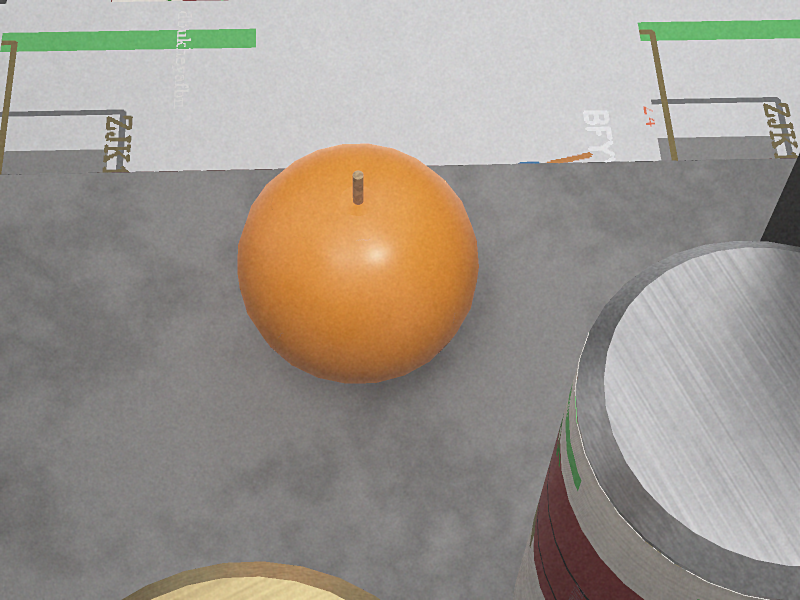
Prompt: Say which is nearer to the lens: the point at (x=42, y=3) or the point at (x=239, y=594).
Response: point at (x=239, y=594)

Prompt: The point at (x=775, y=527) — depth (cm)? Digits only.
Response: 21.6

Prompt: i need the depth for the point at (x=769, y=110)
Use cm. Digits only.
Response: 41.4

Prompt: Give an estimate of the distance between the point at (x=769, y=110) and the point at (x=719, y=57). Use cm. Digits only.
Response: 2.4

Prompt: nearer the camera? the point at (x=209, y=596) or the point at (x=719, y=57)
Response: point at (x=209, y=596)

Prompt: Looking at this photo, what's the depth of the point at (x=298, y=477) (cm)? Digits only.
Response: 35.0

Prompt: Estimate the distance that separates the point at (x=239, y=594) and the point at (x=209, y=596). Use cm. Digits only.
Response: 0.5

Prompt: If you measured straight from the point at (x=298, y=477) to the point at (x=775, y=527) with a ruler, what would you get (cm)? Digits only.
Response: 15.8

